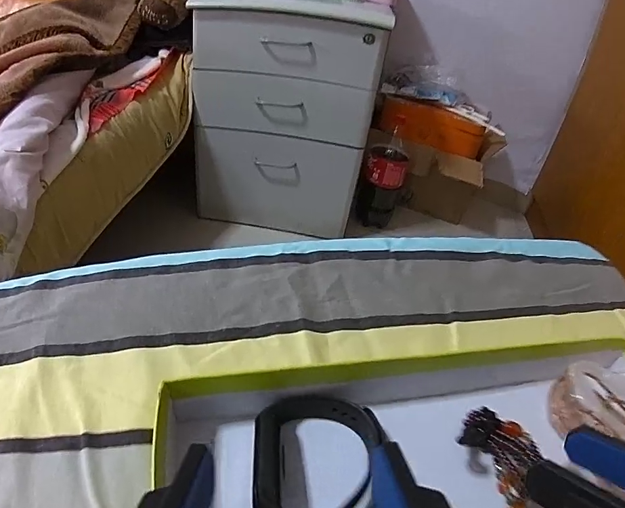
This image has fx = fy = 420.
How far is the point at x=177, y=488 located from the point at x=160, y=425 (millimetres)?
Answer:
In the real scene, the point at x=177, y=488 and the point at x=160, y=425 are separated by 54 millimetres, point to point.
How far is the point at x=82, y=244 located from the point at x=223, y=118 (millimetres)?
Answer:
In the real scene, the point at x=82, y=244 and the point at x=223, y=118 are separated by 434 millimetres, point to point.
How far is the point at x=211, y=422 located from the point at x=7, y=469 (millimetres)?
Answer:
In the real scene, the point at x=211, y=422 and the point at x=7, y=469 are separated by 101 millimetres, point to point.
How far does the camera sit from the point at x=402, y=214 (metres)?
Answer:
In this image, the depth of the point at x=402, y=214 is roughly 1.219 metres.
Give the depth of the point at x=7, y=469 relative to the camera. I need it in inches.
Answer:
Along the camera's viewing axis, the point at x=7, y=469 is 5.1 inches out.
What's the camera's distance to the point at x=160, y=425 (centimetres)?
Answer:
The camera is separated from the point at x=160, y=425 by 13.3 centimetres.
